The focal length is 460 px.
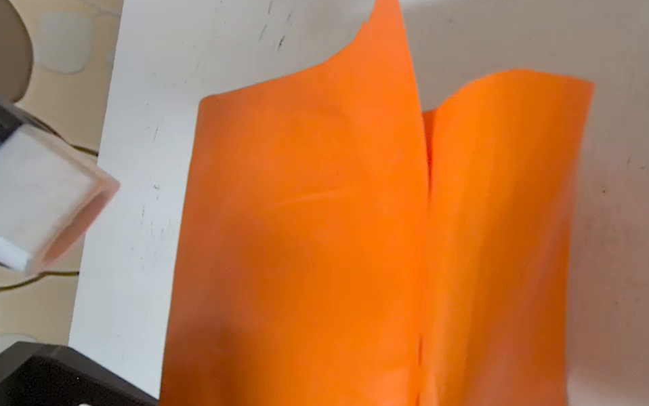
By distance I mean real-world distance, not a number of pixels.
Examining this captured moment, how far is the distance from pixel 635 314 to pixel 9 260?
0.588ft

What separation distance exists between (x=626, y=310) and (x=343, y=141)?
0.322 ft

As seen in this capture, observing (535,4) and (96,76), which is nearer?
(535,4)

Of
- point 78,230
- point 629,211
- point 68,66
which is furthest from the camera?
point 68,66

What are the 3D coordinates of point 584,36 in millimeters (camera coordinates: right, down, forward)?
(89, -53, 149)

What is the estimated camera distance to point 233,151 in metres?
0.166

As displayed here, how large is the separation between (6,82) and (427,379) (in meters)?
0.608

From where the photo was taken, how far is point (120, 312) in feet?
1.477

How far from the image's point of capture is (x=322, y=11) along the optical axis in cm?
27.3

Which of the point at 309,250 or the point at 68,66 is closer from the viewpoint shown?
the point at 309,250

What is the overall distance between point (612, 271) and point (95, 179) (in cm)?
15.4

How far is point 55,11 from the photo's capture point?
0.585 m

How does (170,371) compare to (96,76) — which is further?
(96,76)

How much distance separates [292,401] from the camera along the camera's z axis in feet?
0.430

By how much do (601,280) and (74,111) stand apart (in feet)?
1.995

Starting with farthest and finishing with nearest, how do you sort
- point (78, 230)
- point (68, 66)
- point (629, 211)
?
1. point (68, 66)
2. point (78, 230)
3. point (629, 211)

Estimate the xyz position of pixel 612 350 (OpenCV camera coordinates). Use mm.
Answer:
(88, 42, 121)

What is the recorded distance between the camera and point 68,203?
0.144 m

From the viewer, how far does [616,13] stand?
0.465 ft

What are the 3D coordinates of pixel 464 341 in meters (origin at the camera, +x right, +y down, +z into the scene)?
(0.027, 0.025, 0.082)

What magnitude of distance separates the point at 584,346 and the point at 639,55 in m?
0.088

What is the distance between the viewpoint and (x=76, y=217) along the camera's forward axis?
0.475ft

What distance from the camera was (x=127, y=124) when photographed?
49.6cm
